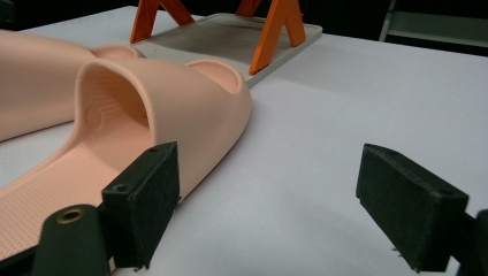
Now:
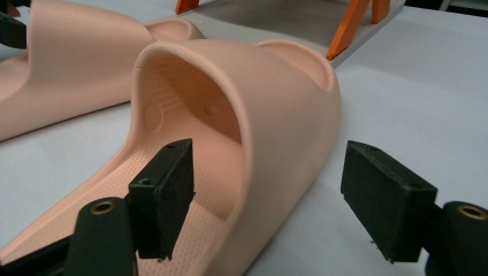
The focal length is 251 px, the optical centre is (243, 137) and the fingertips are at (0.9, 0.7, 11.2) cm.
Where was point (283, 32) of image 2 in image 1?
[219, 56]
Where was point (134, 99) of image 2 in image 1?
[76, 103]
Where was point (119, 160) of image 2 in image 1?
[64, 150]
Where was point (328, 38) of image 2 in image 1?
[251, 58]
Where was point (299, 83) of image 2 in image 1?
[205, 87]
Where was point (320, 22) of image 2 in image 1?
[251, 47]
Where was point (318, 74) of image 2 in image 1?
[229, 82]
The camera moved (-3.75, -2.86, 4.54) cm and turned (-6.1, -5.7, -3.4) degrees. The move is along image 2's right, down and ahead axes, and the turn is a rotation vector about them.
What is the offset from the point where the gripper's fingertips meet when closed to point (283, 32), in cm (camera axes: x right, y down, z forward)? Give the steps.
Same point in image 1: (219, 56)
Lens distortion: small
Without the rotation = (219, 56) rotated by (6.1, 5.7, 3.4) degrees = (249, 25)
Disparity in x = 249 − 283 = -34 px
Pixels from centre = 249 − 243 = 6 px
Depth = (focal length × move right − pixels from centre × move ahead) / disparity = (251 × (-3.75) − 6 × 4.54) / (-34) = (-941.25 − 27.24) / (-34) = -968.49 / (-34) = 28.5 cm
Right of the camera = (x − centre x) × depth / focal length = (283 − 243) × 28.5 / 251 = 4.5 cm
Down from the camera = (y − centre y) × depth / focal length = (32 − 137) × 28.5 / 251 = -11.9 cm
Offset = (right, down, depth) − fingertips = (4.5, -11.9, 28.5) − (0.9, 0.7, 11.2) = (3.6, -12.6, 17.3) cm
Between the fingers? no
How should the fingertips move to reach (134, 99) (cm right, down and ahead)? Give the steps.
Same point in image 1: (76, 103)
Lens distortion: small
Without the rotation = (76, 103) rotated by (6.1, 5.7, 3.4) degrees = (110, 69)
Disparity in y = 69 − 99 = -30 px
Pixels from centre = 69 − 137 = -68 px
Depth = (focal length × move down − pixels from centre × move ahead) / disparity = (251 × (-2.86) − (-68) × 4.54) / (-30) = (-717.86 − (-308.72)) / (-30) = -409.14 / (-30) = 13.6 cm
Right of the camera = (x − centre x) × depth / focal length = (134 − 243) × 13.6 / 251 = -5.9 cm
Down from the camera = (y − centre y) × depth / focal length = (99 − 137) × 13.6 / 251 = -2.1 cm
Offset = (right, down, depth) − fingertips = (-5.9, -2.1, 13.6) − (0.9, 0.7, 11.2) = (-6.8, -2.8, 2.4) cm
Between the fingers? no
